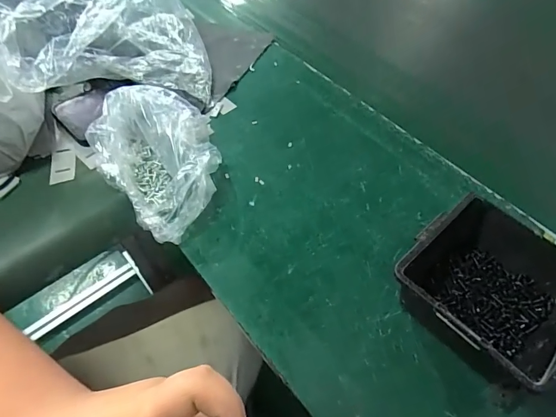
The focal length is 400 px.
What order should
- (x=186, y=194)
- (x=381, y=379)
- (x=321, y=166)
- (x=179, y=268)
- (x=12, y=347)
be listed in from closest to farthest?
1. (x=12, y=347)
2. (x=381, y=379)
3. (x=186, y=194)
4. (x=321, y=166)
5. (x=179, y=268)

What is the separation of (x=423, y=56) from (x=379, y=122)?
862 mm

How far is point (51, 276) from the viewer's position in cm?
37.1

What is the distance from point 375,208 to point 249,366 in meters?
0.308

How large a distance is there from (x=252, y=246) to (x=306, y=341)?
0.100 meters

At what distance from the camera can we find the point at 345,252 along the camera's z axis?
0.373 m

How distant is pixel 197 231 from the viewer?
0.390 m

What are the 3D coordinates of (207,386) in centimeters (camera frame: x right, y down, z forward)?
(-3.5, 8.8, 19.7)

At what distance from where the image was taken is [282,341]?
1.074 ft

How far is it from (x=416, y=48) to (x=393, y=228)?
101.6 centimetres

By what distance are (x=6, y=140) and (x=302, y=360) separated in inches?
13.78

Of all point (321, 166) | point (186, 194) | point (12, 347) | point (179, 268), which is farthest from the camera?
point (179, 268)

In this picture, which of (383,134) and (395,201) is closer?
(395,201)

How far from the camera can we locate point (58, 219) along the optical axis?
1.306 ft

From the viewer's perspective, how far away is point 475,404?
0.298 meters

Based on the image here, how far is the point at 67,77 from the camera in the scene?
1.373 feet

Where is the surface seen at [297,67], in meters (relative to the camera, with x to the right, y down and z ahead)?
(0.026, -0.191, 0.538)

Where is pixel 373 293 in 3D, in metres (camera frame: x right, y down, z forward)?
(0.084, 0.075, 0.349)

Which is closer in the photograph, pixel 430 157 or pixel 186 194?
pixel 186 194

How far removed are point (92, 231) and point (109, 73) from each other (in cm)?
20.5

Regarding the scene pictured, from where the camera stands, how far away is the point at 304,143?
456 millimetres

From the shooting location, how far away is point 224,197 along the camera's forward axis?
1.350 ft
